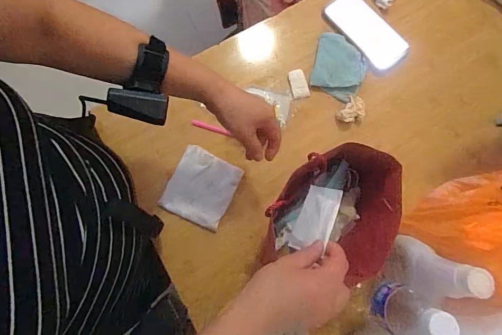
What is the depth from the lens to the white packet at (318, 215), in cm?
44.3
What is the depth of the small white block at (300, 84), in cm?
66.3
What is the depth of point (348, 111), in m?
0.641
